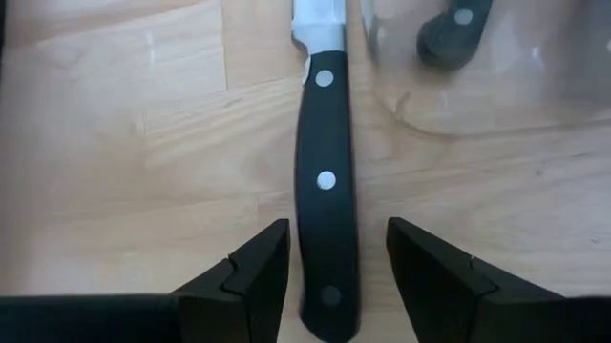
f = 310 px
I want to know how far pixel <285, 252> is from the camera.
9.3 centimeters
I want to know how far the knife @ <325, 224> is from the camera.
10.1 centimeters
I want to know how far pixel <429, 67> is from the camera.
11.5 centimeters
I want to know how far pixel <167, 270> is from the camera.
12.3 centimeters
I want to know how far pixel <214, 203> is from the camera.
12.4 centimeters
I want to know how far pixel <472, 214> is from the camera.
10.5 centimeters
